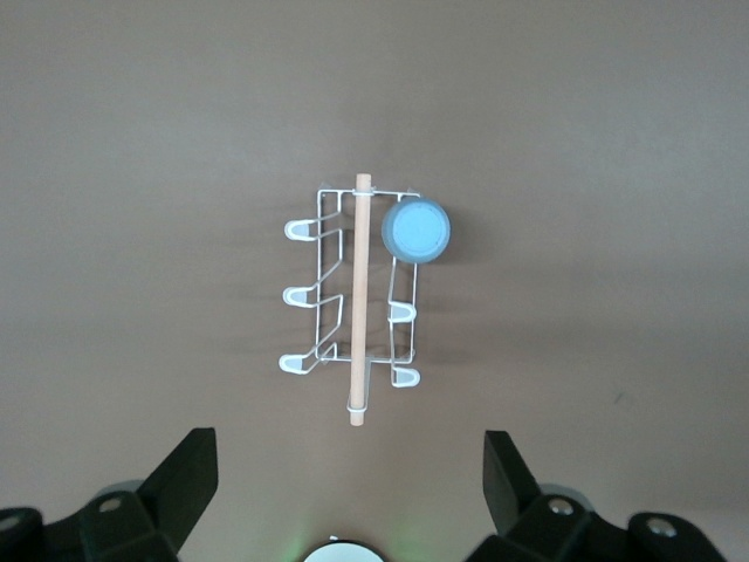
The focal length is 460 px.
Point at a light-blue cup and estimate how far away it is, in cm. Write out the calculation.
Location: (414, 225)
Edge pixels: (382, 230), (449, 230)
Size in pixels = 449 - 382 = 67 px
Actual size ≈ 6.8 cm
Depth = focal length × actual size / size in pixels = 460 × 6.8 / 67 = 46.7 cm
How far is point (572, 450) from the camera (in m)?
0.66
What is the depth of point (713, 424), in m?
0.64
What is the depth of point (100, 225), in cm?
61.1
